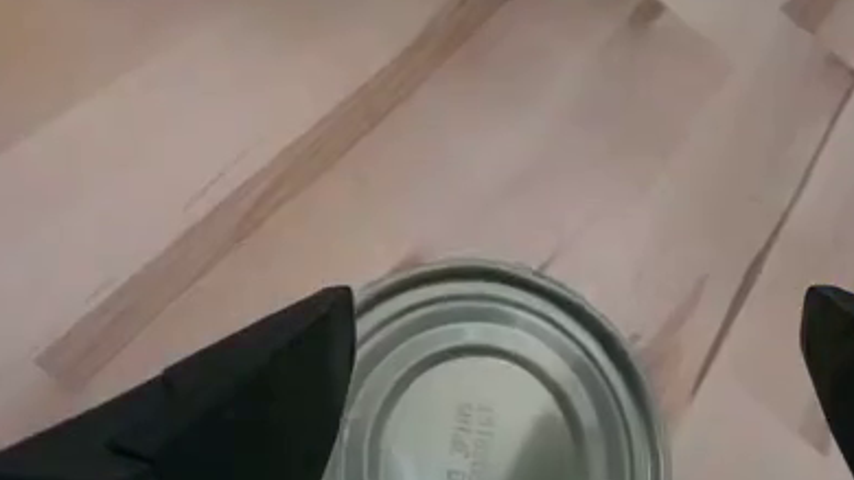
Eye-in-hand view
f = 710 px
Should the end effector go left or right so it's aligned with the round tin can?
A: right
B: left
B
What is the remaining forward travel for the fingers to reach the round tin can?
A: 44 millimetres
B: 11 millimetres
C: 28 millimetres
D: 18 millimetres
A
